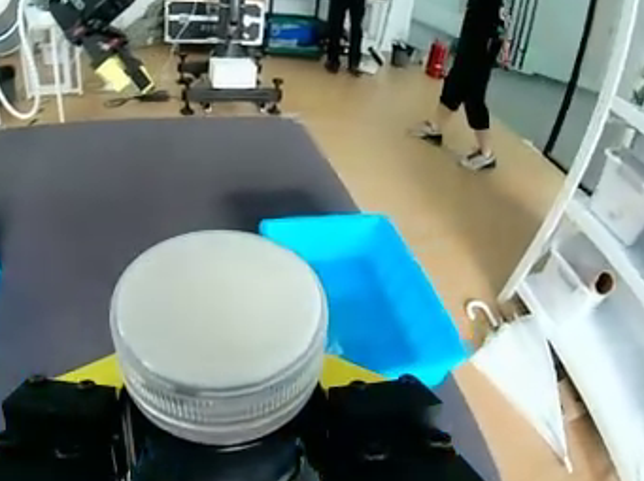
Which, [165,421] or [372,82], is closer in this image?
[165,421]

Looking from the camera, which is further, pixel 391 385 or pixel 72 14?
pixel 72 14

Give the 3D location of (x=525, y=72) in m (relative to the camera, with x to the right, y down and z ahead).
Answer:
(2.007, -1.491, 3.187)

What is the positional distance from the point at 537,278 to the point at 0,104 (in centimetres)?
334.4

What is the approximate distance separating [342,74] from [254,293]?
3.777 m

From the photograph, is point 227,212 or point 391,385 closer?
point 391,385

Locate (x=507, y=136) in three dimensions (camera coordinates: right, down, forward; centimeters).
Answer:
(169.5, -87.0, 323.0)

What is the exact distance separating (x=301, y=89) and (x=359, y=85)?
2.019 ft

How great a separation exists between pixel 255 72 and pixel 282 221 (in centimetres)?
229.0

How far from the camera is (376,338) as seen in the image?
0.453 m

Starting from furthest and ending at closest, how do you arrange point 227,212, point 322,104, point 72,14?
point 322,104
point 227,212
point 72,14

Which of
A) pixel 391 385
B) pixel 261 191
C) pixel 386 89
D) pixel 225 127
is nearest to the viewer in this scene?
pixel 391 385

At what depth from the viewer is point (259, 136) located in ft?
2.515

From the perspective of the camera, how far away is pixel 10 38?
42.7cm

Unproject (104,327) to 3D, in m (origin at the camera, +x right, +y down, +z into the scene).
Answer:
(-0.229, 0.099, 0.379)

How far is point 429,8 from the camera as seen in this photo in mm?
4132

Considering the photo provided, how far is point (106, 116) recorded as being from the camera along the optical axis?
86.76 inches

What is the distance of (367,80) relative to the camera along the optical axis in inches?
138.18

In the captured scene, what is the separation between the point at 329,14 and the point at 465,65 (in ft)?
5.751

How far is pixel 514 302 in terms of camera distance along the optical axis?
1.644 meters

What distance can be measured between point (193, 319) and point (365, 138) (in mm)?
2624

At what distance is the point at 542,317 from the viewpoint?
1410mm

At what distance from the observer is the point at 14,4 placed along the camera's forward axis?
0.376 meters
